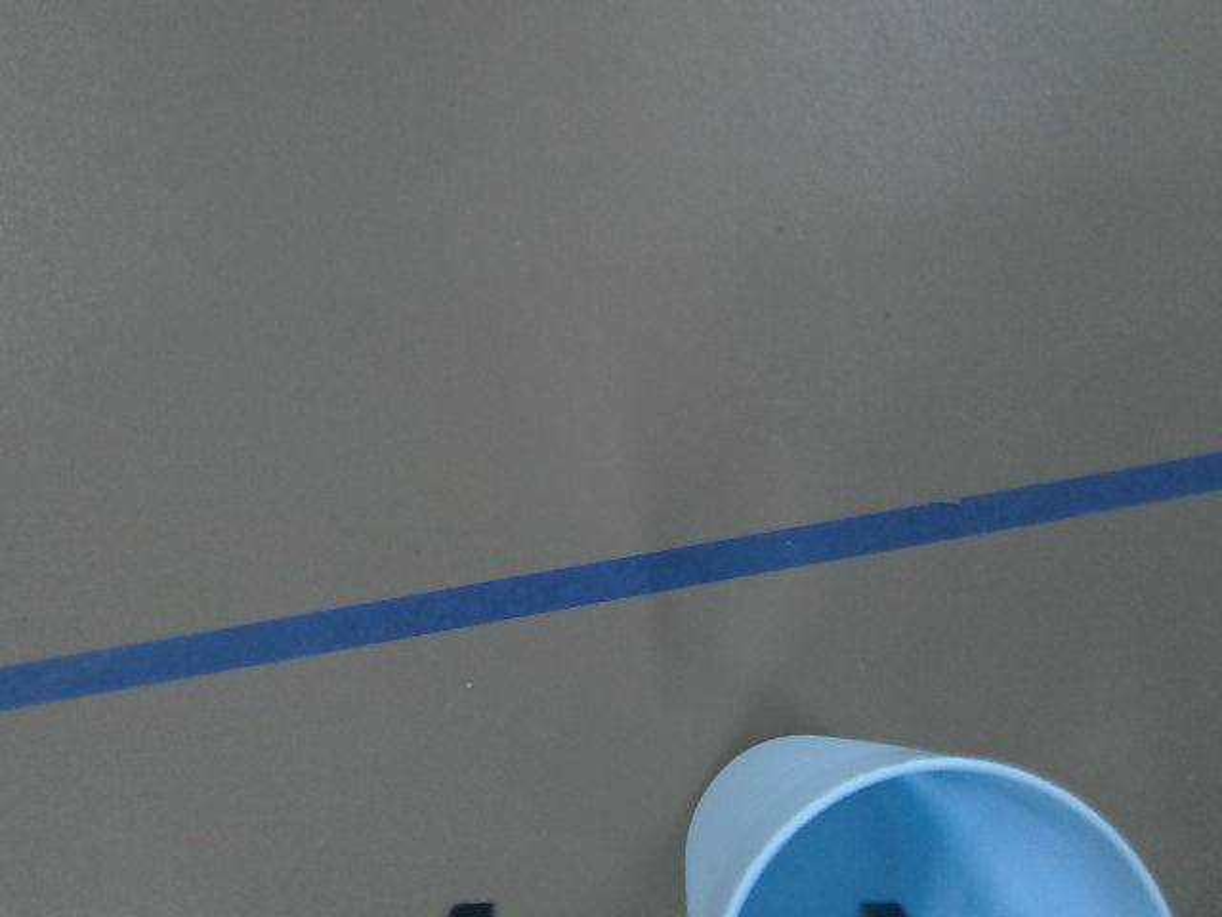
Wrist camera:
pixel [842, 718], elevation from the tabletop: 0.0 in
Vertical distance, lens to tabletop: 8.9 in
